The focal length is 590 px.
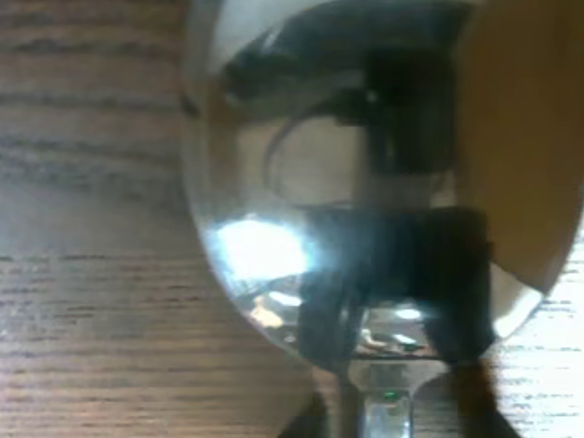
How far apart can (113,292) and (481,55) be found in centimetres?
6.1

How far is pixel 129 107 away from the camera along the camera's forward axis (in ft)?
0.250

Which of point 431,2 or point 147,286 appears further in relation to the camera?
point 147,286

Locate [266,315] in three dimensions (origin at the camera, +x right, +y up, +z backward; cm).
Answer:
(-0.3, -1.3, -7.9)

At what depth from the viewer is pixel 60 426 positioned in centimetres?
10.5

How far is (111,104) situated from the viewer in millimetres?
77

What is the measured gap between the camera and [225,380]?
95mm

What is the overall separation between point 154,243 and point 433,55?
0.150ft

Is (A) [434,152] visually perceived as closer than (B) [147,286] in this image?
Yes

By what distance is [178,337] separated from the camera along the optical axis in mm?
92

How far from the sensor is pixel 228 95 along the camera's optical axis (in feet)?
0.227

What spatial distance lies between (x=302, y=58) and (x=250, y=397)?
0.183 feet

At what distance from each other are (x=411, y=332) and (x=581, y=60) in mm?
39

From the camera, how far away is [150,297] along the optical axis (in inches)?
3.53

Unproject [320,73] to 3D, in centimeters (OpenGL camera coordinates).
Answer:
(0.3, 1.6, -6.6)

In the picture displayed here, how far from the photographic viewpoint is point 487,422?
80mm

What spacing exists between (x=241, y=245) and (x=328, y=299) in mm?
13

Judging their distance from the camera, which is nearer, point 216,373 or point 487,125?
point 487,125

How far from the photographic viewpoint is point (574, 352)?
0.082 meters

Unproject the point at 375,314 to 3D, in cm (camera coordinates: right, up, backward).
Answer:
(1.1, -1.2, -7.4)
